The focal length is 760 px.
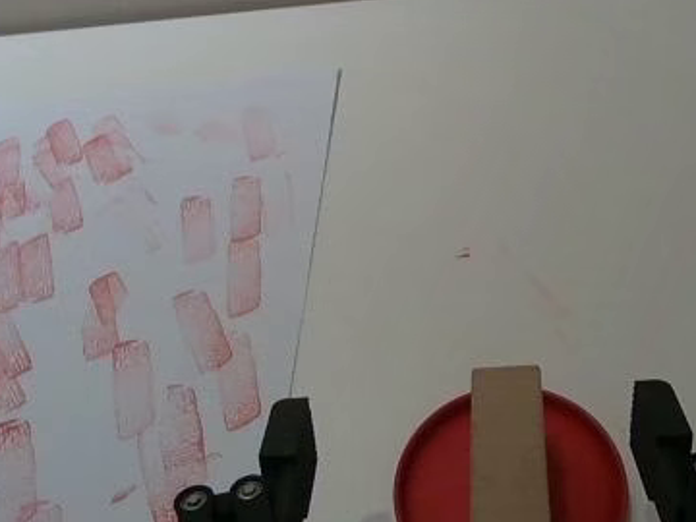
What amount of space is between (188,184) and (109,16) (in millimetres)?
171

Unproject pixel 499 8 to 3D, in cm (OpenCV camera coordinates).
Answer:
(7.8, -13.1, 38.2)

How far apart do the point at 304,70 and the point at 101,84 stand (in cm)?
10.7

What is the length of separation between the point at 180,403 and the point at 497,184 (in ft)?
0.470

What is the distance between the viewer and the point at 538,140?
0.312m

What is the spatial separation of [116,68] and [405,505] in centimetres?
29.0

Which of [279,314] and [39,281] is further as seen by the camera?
[39,281]

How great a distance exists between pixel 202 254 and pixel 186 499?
163 millimetres

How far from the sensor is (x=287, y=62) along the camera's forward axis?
38.4cm

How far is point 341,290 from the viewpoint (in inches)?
11.13

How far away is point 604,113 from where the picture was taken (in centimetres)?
31.5

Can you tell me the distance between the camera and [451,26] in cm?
37.9

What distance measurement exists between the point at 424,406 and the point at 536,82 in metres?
0.169

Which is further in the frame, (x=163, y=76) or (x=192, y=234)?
(x=163, y=76)

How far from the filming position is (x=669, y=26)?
34.6 centimetres

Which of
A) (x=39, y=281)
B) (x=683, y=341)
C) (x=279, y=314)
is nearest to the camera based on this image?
(x=683, y=341)

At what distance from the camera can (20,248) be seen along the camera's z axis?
0.330 m

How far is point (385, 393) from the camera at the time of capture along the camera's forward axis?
25.2cm

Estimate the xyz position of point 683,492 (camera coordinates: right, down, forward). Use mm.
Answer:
(66, 46, 144)

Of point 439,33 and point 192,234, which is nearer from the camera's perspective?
point 192,234

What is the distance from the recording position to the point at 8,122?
0.393 m

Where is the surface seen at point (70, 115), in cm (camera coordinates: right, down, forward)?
(-13.4, -7.2, 38.8)

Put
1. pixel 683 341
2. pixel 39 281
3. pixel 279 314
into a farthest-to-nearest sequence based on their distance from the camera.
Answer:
pixel 39 281, pixel 279 314, pixel 683 341
